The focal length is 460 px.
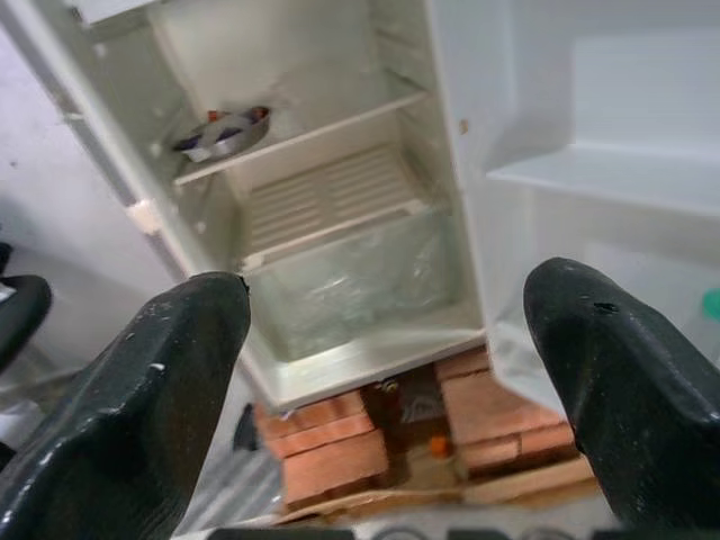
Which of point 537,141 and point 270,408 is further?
point 270,408

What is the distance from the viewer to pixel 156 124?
2.275ft

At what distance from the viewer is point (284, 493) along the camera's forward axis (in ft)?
2.844

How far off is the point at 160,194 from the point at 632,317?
0.642 m

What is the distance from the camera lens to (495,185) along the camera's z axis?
485mm

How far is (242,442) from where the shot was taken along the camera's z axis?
3.541 feet

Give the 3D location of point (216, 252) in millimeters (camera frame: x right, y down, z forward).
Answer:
(-241, -26, 763)

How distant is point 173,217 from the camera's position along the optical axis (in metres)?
0.640

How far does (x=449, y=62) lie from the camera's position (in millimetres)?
407

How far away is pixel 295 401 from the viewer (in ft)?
2.733

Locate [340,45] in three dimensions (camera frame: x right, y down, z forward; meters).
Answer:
(-0.040, -0.414, 0.851)

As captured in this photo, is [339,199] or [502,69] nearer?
[502,69]

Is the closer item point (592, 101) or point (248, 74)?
point (592, 101)

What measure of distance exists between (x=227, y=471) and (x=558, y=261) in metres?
1.096

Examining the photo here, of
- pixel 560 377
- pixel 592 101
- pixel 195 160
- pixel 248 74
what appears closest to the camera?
pixel 560 377

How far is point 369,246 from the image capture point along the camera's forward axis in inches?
30.73

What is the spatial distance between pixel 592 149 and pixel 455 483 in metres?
0.659

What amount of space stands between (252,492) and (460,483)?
1.455ft

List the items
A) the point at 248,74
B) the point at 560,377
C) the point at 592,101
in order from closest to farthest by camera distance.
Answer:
the point at 560,377, the point at 592,101, the point at 248,74

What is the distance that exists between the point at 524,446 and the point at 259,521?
1.774ft

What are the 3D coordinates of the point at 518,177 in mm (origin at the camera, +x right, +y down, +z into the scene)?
(150, -88, 441)

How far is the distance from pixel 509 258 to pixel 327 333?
16.97 inches

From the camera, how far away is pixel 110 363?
6.4 cm
